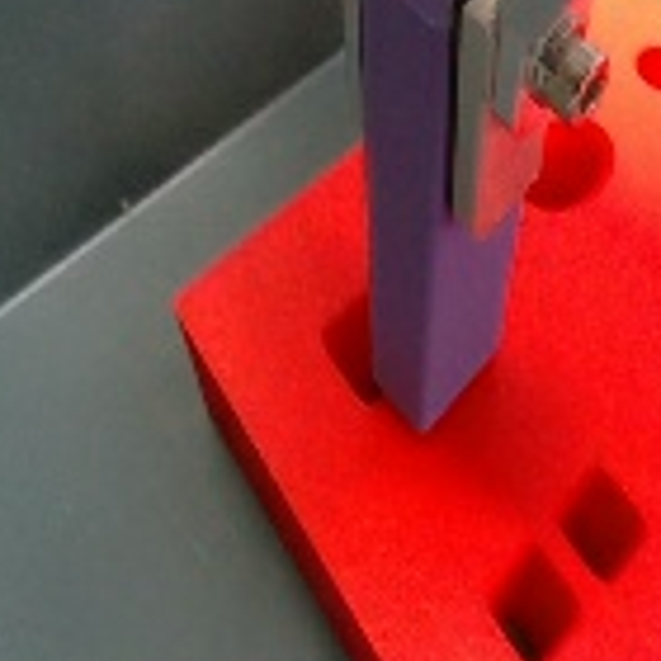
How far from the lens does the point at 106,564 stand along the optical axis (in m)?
0.245

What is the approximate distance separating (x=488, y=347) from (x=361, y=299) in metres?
0.042

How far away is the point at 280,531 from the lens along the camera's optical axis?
234 mm

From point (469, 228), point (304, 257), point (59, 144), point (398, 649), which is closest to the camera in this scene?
point (469, 228)

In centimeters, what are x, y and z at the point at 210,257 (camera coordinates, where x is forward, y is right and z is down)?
(29.3, -4.6, -2.2)

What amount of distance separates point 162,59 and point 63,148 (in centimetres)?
4.5

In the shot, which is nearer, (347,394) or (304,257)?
(347,394)

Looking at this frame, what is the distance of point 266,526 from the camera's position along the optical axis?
0.807ft

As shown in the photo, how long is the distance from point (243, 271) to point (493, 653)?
0.360 feet

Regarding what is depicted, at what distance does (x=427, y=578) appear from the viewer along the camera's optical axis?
183 millimetres

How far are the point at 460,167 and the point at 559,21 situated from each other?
0.034m

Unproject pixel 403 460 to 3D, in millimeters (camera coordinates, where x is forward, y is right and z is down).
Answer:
(197, 20, 26)

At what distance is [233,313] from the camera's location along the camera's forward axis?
8.68 inches

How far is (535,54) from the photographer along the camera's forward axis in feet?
0.368

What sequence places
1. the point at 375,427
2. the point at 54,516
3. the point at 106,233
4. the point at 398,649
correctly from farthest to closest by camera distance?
the point at 106,233 → the point at 54,516 → the point at 375,427 → the point at 398,649

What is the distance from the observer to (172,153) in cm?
31.1

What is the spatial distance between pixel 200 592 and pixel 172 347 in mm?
71

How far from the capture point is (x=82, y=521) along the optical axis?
0.252 m

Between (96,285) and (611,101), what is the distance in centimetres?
19.8

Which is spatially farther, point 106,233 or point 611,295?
point 106,233

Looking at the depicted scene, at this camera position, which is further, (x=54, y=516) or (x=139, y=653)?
(x=54, y=516)

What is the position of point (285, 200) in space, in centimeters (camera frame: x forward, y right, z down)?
(30.2, -1.8, -4.0)

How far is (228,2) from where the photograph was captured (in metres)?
0.299
